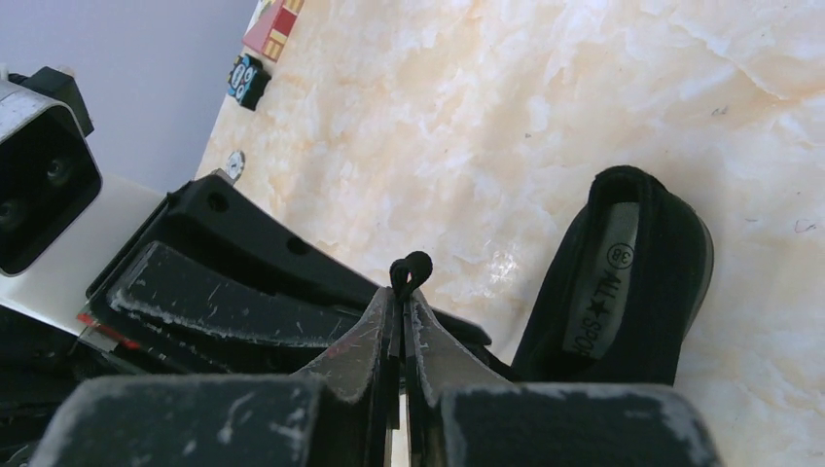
<question>How big is the sideways gap from the hand to the shoe at [589, 330], and which way? Round it.</question>
<answer>Roughly 3 inches to the right for the shoe at [589, 330].</answer>
